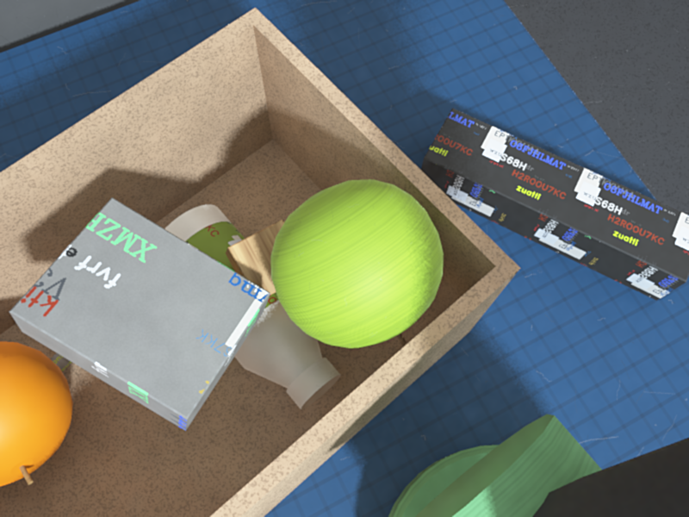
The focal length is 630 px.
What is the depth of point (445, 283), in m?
0.361
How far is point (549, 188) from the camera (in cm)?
40.0
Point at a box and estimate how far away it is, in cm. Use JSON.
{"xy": [561, 205], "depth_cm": 39.5}
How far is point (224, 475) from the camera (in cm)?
37.0
